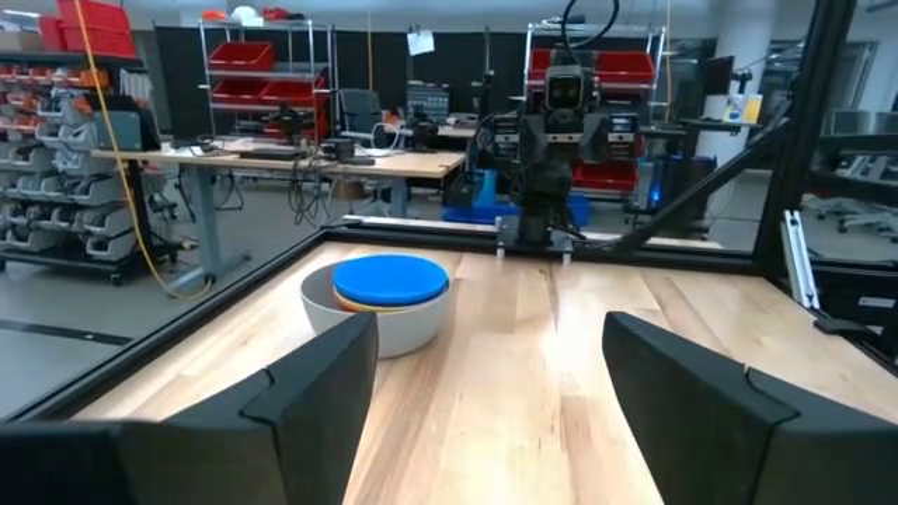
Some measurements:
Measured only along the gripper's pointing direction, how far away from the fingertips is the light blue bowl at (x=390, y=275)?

0.37 m.

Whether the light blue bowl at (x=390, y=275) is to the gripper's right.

No.

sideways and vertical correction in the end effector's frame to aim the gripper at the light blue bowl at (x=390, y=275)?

Left 0.08 m / down 0.13 m.

